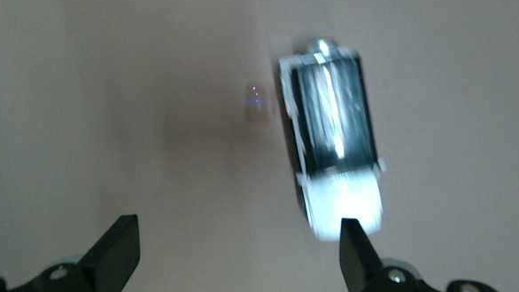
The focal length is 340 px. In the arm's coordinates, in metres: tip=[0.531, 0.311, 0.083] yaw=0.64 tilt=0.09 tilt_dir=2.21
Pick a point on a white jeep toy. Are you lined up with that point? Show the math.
White jeep toy: at (334, 145)
Spot straight below the gripper: (249, 179)
Offset right in the image ≈ 0.055 m
Offset up in the image ≈ 0.031 m
Image right, in the arm's axes = (cos(yaw), sin(yaw)) = (cos(0.64), sin(0.64)) = (0.802, 0.597)
Image up, in the arm's axes = (-sin(yaw), cos(yaw)) = (-0.597, 0.802)
Move = offset right · image right + offset up · image up = 0.055 · (0.802, 0.597) + 0.031 · (-0.597, 0.802) = (0.026, 0.058) m
Goal = tip + move = (0.531, 0.311) + (0.026, 0.058) = (0.557, 0.369) m
Distance to move = √(0.026² + 0.058²) = 0.064 m
Lined up (within 0.02 m)? 0.064 ≥ 0.02, so no
